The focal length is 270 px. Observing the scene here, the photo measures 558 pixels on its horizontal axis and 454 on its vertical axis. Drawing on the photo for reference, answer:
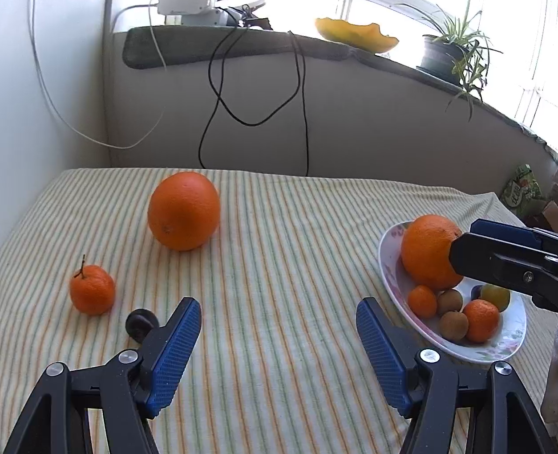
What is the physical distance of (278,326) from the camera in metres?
0.191

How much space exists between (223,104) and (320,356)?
43.6cm

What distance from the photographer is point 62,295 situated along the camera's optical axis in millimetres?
168

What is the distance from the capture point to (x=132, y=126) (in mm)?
449

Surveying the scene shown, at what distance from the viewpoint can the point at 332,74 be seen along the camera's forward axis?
45.5 centimetres

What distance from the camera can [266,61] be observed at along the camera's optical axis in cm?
42.1

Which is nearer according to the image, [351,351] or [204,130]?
[351,351]

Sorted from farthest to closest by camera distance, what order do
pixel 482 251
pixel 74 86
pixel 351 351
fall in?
pixel 74 86
pixel 351 351
pixel 482 251

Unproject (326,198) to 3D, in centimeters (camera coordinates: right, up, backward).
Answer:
(5.8, 3.5, -33.4)

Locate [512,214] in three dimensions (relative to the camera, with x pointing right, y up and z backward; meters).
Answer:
(0.476, 0.026, -0.407)

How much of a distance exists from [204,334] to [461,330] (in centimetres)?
19.6

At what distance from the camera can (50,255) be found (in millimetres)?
192

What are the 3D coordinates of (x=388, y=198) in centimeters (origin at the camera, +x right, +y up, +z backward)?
(15.4, 4.0, -36.3)

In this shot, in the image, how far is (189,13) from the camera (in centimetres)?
37.5

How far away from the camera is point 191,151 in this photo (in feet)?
1.650

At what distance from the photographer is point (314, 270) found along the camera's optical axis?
24.0 centimetres

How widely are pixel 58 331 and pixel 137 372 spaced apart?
147 millimetres

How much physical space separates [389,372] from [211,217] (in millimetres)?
184

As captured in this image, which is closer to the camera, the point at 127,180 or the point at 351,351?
the point at 351,351

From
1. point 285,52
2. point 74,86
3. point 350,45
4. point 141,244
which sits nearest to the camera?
point 141,244

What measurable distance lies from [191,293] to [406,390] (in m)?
0.173

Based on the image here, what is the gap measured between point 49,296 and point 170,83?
0.403 m
